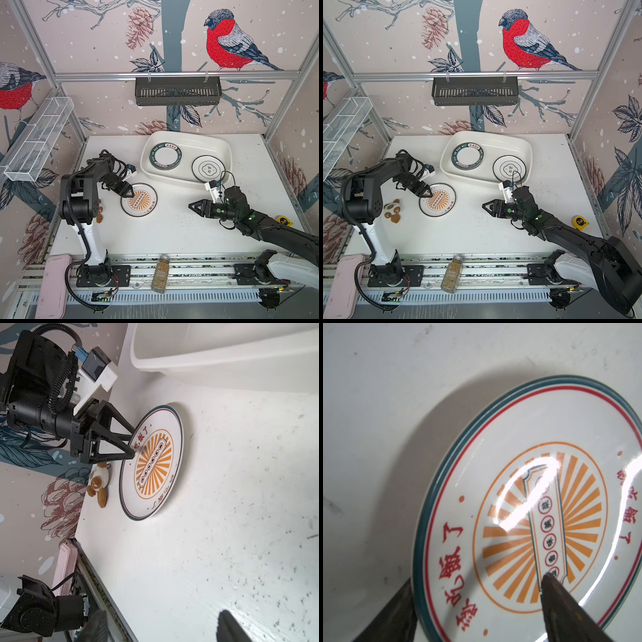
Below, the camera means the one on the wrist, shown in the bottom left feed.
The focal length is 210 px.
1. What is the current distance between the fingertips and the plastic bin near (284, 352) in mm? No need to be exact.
135 millimetres
